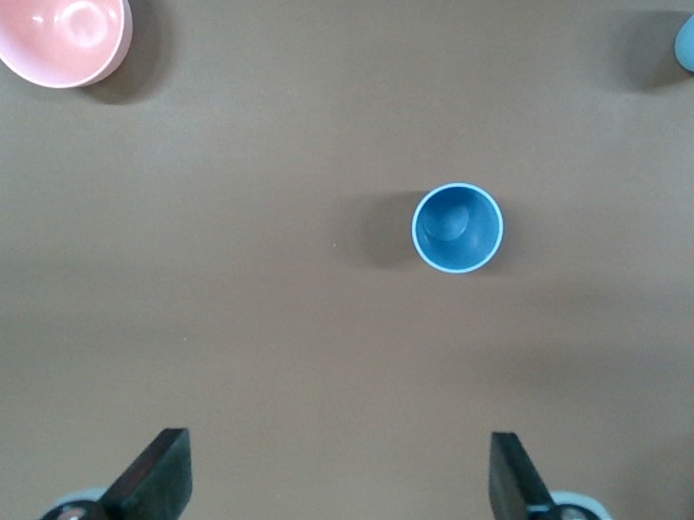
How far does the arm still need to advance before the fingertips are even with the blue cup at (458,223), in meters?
0.386
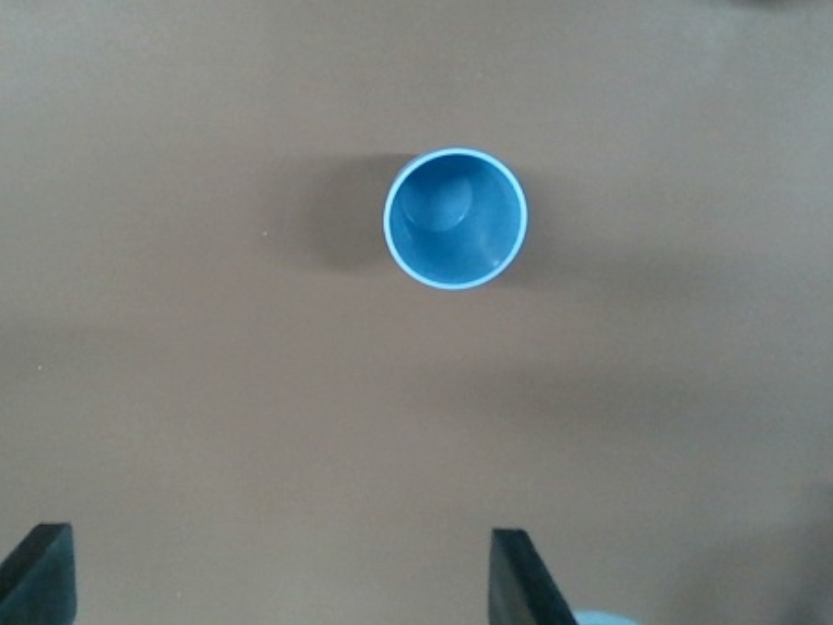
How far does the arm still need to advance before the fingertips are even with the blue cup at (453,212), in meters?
0.339
